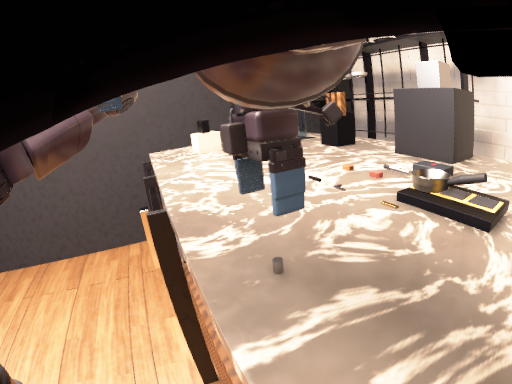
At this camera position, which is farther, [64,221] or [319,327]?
[64,221]

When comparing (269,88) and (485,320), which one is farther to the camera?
(485,320)

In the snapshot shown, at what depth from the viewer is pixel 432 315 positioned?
0.248m

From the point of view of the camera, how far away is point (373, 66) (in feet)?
9.995

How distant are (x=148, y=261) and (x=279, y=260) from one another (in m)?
2.323

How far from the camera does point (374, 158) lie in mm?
1107

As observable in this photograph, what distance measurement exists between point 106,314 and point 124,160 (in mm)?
1551

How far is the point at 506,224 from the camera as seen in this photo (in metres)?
0.392

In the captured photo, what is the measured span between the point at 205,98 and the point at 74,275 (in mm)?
2304

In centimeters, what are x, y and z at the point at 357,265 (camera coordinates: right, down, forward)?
(15.7, 11.4, 38.0)

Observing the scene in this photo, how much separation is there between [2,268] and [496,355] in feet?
12.710

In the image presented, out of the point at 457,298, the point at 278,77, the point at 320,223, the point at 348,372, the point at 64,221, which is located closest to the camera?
the point at 278,77

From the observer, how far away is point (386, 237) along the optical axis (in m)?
0.447

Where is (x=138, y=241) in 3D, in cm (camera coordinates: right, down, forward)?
(-132.6, 55.9, 276.6)

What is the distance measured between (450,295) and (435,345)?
0.096 m

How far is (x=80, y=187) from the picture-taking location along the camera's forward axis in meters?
2.366

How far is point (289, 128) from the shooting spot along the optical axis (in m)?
0.284

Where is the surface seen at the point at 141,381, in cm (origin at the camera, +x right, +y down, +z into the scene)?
(-61.9, 102.5, 108.8)

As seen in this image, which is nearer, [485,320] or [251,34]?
[251,34]

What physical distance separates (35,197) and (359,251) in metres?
3.066

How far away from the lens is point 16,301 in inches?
63.67

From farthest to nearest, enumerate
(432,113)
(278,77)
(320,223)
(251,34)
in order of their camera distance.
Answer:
(432,113) > (320,223) > (278,77) > (251,34)

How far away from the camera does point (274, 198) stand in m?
0.286
